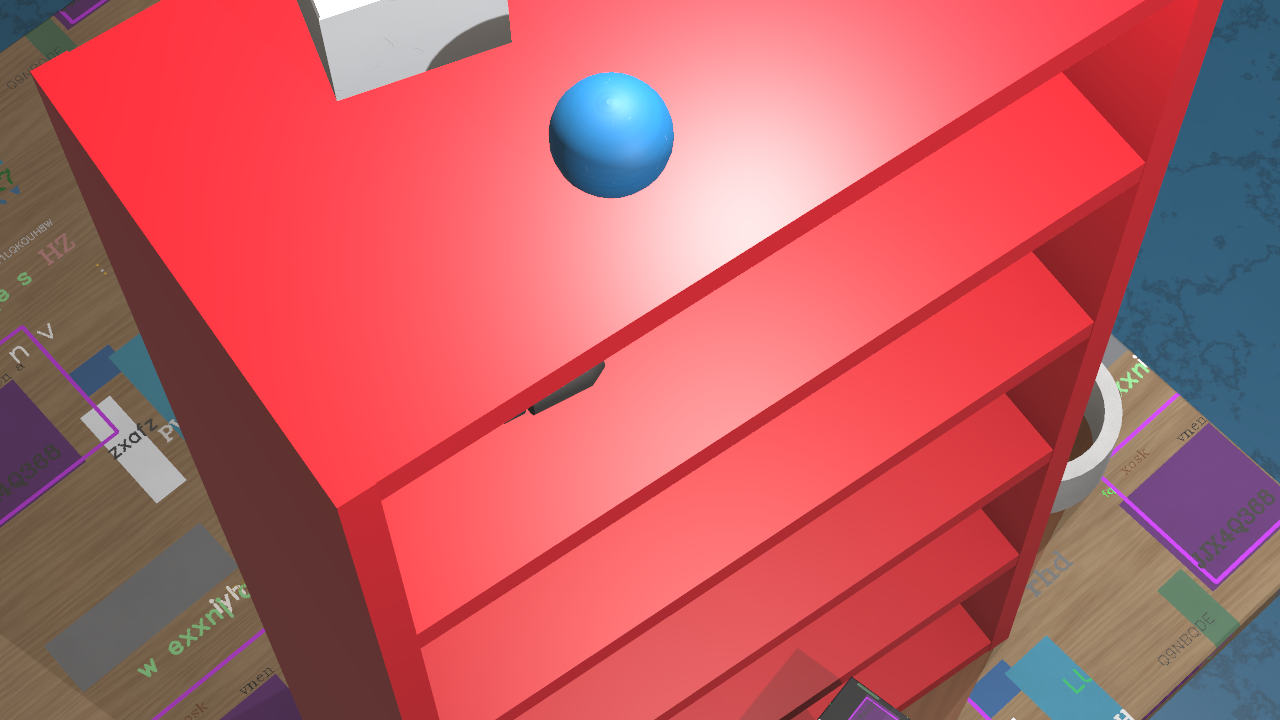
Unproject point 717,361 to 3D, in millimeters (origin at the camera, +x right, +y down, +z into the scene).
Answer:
(29, 1, 942)

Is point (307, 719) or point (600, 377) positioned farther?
point (307, 719)

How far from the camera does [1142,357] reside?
228.5 cm

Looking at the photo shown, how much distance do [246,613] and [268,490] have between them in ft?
1.930

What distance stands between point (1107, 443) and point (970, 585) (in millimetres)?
188

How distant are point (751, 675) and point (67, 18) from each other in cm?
68.7

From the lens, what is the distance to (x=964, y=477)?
1.212 meters

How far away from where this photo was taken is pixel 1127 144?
98.0 centimetres

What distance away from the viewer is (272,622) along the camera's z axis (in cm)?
124.5

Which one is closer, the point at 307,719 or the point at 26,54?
the point at 307,719

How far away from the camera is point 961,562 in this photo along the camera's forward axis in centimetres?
133.6

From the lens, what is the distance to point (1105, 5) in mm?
849

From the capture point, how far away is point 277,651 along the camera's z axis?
4.347 ft

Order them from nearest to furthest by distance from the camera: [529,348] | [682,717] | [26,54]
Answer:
[529,348], [682,717], [26,54]

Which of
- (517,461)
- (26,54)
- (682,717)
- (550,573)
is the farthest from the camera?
(26,54)

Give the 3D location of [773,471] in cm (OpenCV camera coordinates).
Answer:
(5.6, 4.7, 106.8)

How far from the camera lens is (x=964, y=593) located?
52.39 inches

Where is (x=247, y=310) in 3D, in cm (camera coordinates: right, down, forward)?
(-12.4, -1.6, 80.2)

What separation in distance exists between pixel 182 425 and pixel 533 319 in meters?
0.323

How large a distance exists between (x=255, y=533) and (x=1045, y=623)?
1.915ft

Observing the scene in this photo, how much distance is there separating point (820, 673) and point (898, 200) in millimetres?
406

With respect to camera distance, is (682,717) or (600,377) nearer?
(600,377)

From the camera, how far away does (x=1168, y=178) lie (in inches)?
93.18
